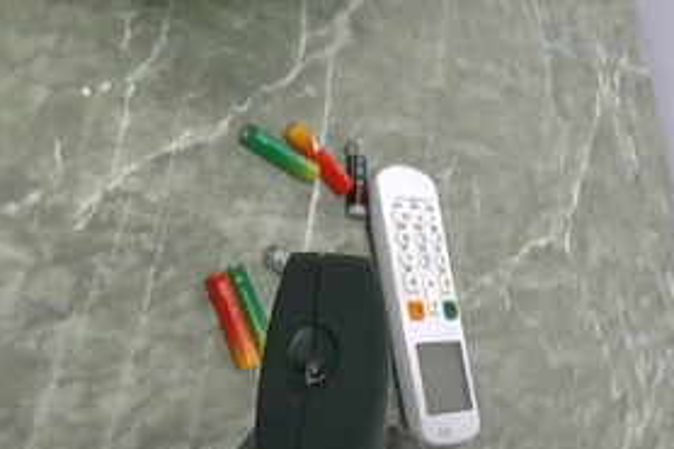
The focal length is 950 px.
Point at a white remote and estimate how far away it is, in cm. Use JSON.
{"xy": [401, 195], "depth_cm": 48.7}
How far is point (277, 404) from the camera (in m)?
0.105
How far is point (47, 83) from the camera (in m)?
0.379
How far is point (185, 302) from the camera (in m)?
0.404
